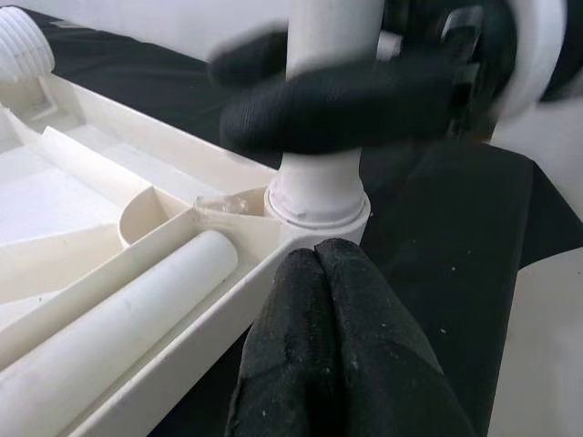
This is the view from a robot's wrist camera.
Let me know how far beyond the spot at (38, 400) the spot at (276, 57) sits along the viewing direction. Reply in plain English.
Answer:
The additional distance from the camera to the spot at (276, 57), beyond the spot at (38, 400), is 35 mm.
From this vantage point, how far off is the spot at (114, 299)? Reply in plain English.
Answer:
The distance from the camera to the spot at (114, 299) is 185 mm.
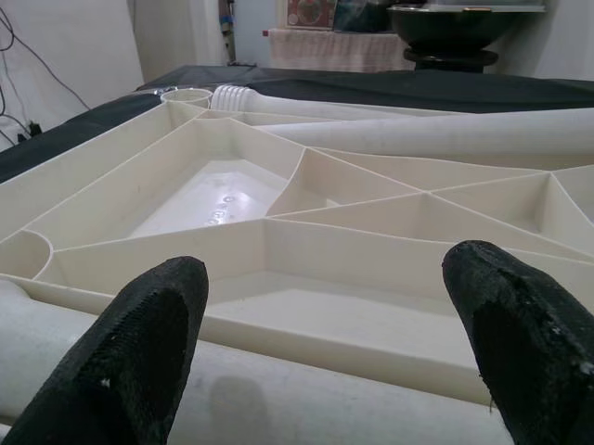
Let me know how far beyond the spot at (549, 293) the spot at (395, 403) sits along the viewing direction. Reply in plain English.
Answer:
The additional distance from the camera to the spot at (395, 403), beyond the spot at (549, 293), is 40 mm.
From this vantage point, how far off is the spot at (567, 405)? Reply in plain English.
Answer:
The distance from the camera to the spot at (567, 405) is 59 mm.
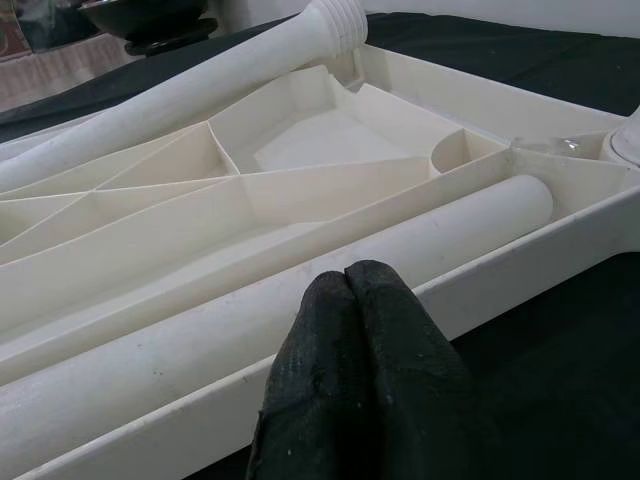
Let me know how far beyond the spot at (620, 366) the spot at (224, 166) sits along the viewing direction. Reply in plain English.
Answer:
The additional distance from the camera to the spot at (224, 166), beyond the spot at (620, 366), is 148 mm.
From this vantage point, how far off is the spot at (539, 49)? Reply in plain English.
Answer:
The distance from the camera to the spot at (539, 49) is 375 mm.
